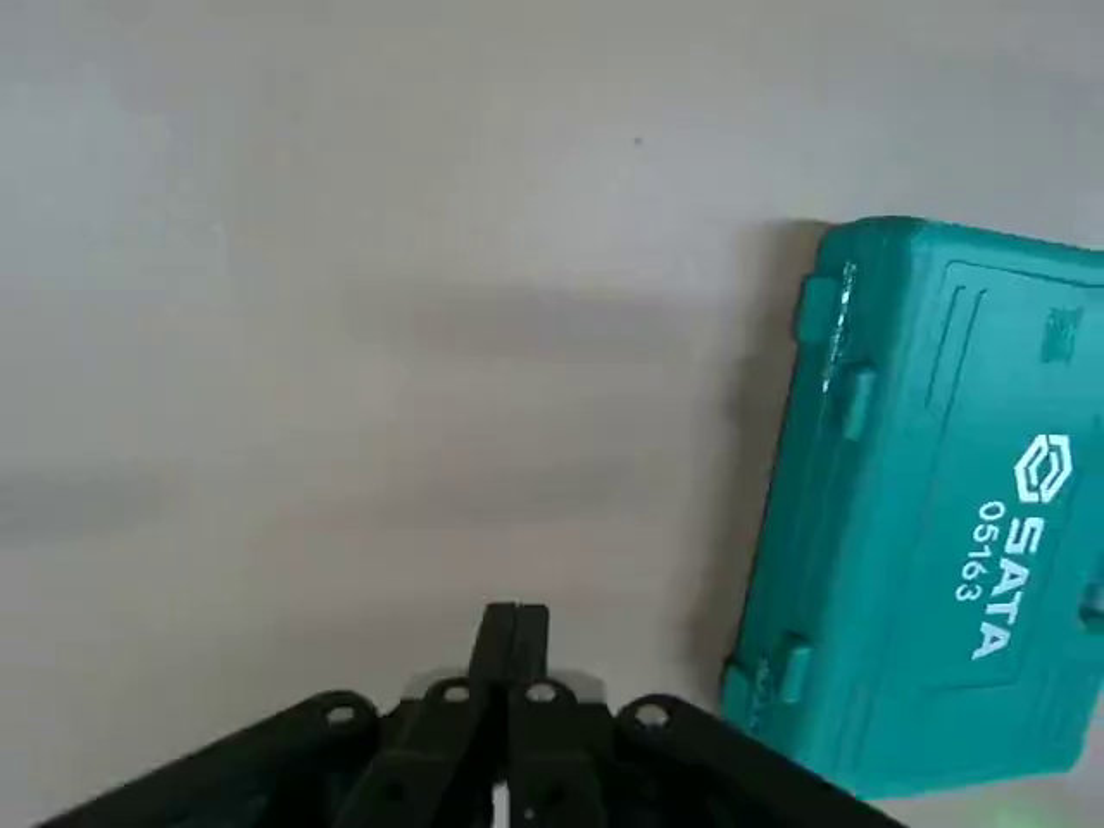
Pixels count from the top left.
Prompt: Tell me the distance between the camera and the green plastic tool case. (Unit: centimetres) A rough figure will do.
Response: 37

